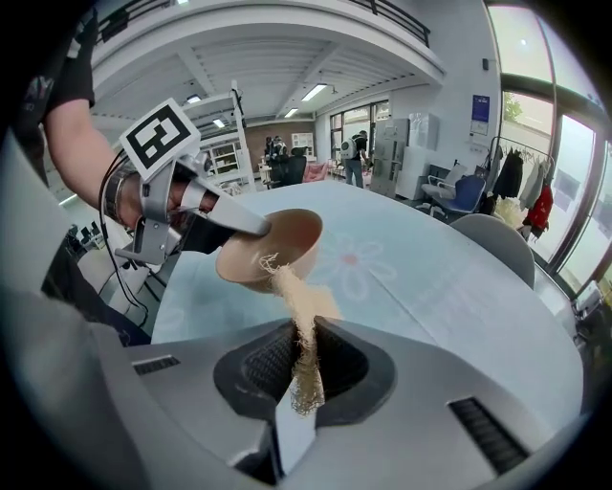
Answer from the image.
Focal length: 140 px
**does the camera sit more than 40 centimeters from the surface at x=278, y=191
(Y/N)**
Y

**From where the camera stands, is the surface at x=378, y=237 or the surface at x=379, y=133 closer?**
the surface at x=378, y=237

**Estimate the camera's range to the surface at x=423, y=250. Give it in cm.**
approximately 24.5 centimeters

